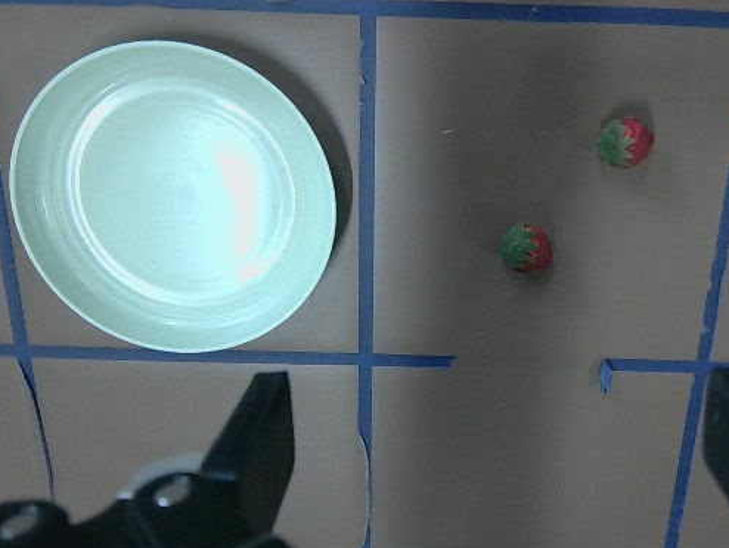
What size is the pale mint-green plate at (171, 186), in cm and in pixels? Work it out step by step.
Physical size ~ 19.5 cm
Edges: (12, 196), (332, 196)
Apparent size = 332 - 12 = 320 px
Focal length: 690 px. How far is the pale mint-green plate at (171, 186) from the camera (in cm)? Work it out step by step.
Depth = focal length * physical size / apparent size = 690 * 19.5 / 320 = 42.0 cm
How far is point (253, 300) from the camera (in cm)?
45.5
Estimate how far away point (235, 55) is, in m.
0.418
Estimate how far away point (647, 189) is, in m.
0.449
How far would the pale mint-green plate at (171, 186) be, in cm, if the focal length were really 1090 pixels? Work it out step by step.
Depth = focal length * physical size / apparent size = 1090 * 19.5 / 320 = 66.4 cm
